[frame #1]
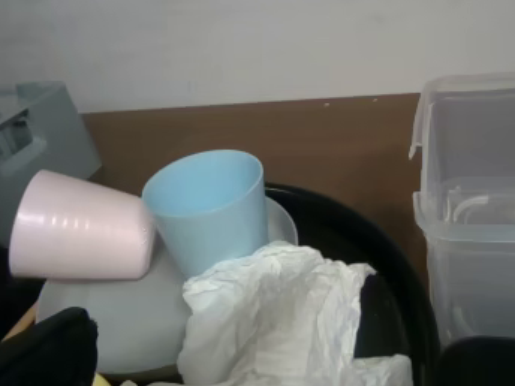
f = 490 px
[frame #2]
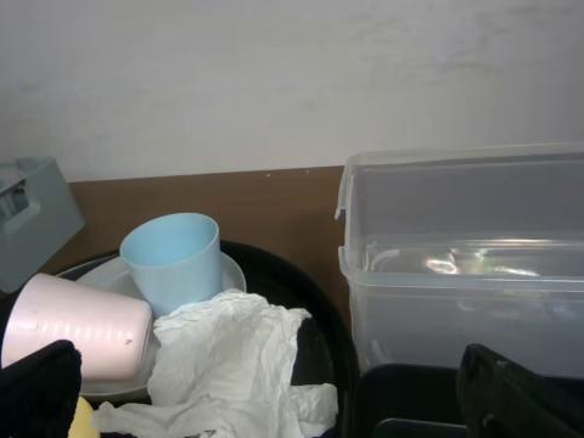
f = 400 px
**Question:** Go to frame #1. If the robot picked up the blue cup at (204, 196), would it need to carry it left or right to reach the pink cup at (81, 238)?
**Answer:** left

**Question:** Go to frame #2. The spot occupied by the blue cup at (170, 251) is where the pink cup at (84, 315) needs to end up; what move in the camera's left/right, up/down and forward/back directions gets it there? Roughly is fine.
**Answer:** 5 centimetres to the right / 4 centimetres up / 6 centimetres forward

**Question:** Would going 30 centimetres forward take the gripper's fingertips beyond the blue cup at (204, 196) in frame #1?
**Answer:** yep

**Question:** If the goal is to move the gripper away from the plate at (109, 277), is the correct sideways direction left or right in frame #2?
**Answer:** right

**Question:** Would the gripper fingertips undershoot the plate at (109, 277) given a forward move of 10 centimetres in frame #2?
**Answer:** yep

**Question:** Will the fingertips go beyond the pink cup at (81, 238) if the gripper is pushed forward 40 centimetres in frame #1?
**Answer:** yep

